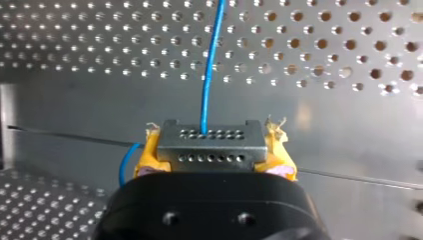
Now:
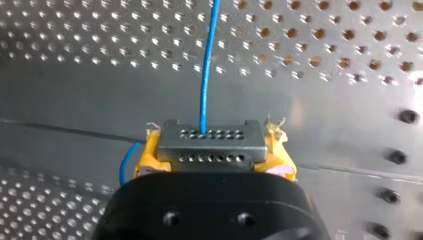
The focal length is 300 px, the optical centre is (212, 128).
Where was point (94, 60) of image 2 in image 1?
[106, 70]
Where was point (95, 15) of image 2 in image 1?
[108, 27]
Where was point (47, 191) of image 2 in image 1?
[60, 196]
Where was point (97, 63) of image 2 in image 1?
[109, 73]
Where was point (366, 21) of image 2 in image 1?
[367, 31]
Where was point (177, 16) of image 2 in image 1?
[185, 28]
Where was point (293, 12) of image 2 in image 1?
[296, 23]
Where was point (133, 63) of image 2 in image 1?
[143, 73]
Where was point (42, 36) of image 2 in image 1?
[58, 48]
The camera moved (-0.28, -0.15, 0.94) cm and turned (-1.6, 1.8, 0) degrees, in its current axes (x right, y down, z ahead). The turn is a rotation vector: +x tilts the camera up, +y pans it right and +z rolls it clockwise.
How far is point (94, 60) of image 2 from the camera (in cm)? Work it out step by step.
In image 1: (106, 70)
Lens distortion: small
With the camera's turn undone = (106, 70) rotated by (1.6, -1.8, 0) degrees = (95, 61)
Parallax in x = 95 − 94 = 1 px, too small to triangulate
Estimated depth ≈ 29.4 cm
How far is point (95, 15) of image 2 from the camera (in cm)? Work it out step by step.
In image 1: (108, 27)
Lens distortion: small
With the camera's turn undone = (108, 27) rotated by (1.6, -1.8, 0) degrees = (96, 16)
Parallax in x = 96 − 95 = 1 px, too small to triangulate
Estimated depth ≈ 28.6 cm
